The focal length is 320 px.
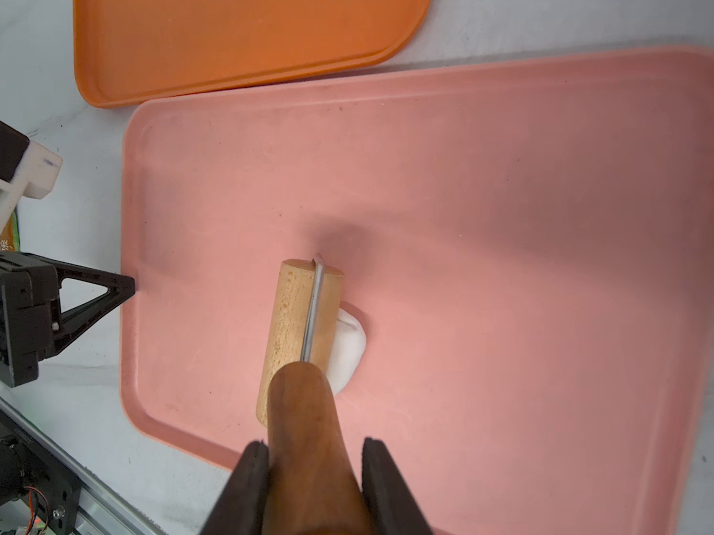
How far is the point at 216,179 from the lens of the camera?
0.788 ft

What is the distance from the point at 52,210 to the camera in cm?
29.2

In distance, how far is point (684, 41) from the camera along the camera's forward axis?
6.93 inches

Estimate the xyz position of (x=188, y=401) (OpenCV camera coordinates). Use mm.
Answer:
(-146, 108, 258)

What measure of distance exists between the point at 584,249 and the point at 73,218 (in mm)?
412

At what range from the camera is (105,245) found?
275mm

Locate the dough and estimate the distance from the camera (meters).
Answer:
(350, 348), 0.205 meters

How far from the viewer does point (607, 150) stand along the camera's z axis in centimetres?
18.4

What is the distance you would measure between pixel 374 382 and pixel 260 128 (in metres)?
0.19

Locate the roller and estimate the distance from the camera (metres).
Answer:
[298, 335], 0.172 metres

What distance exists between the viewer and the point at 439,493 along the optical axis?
0.21 metres

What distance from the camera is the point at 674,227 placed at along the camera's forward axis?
179 millimetres

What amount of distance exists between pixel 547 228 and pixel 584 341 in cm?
6.0

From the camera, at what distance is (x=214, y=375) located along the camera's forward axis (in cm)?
25.0

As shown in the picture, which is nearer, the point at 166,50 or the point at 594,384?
the point at 594,384

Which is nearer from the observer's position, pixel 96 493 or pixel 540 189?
pixel 540 189

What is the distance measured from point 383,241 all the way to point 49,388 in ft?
1.28

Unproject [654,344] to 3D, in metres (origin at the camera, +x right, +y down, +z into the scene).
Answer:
(0.149, 0.037, 0.182)

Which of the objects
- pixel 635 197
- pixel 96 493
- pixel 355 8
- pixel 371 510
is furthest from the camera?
pixel 96 493
